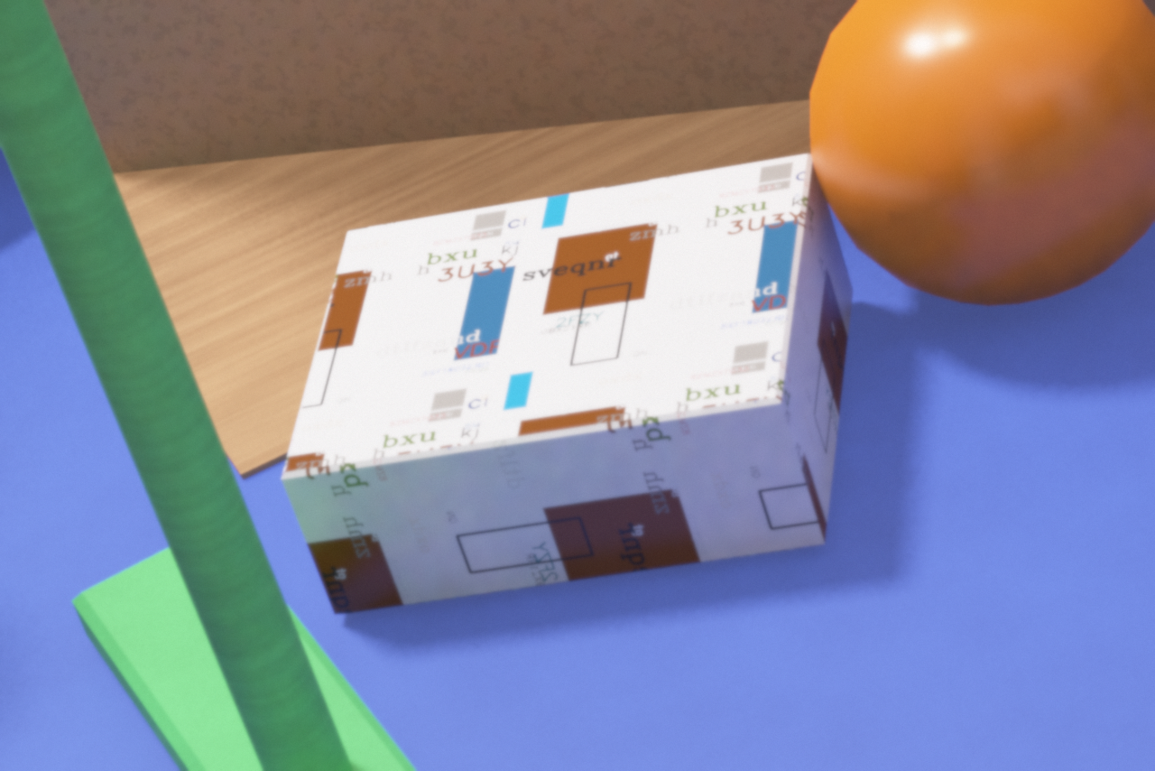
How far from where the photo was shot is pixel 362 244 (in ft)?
2.649

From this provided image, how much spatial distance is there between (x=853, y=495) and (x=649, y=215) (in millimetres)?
64

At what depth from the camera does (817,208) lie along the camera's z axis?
789 millimetres

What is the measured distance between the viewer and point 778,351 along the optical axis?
0.745m

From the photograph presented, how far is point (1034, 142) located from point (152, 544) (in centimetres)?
17.6

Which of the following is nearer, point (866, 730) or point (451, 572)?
point (866, 730)

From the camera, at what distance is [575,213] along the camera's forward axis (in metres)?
0.796

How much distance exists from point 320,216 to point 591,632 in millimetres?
157

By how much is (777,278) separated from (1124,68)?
0.069m

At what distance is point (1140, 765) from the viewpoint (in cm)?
68.9

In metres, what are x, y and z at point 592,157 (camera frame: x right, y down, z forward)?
(0.003, -0.044, 0.870)

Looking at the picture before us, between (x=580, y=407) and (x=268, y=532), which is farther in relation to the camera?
(x=268, y=532)

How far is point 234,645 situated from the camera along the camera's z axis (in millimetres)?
698

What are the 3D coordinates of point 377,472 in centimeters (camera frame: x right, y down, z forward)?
(-3.3, 1.5, 75.3)

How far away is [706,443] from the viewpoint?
74.1cm

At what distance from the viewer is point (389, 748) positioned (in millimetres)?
724

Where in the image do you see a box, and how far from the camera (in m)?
(575, 388), 0.753 m
